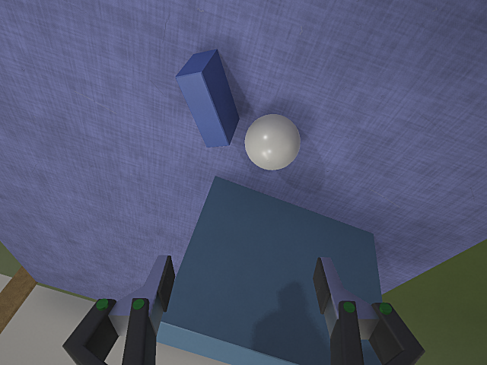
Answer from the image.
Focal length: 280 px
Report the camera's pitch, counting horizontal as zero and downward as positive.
42 deg

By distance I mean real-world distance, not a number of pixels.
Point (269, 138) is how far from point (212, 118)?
0.048 m

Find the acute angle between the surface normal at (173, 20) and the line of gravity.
0 deg

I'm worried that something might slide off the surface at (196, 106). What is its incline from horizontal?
0 deg

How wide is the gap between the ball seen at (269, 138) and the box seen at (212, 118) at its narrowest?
0.011 m

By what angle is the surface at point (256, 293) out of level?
90 deg

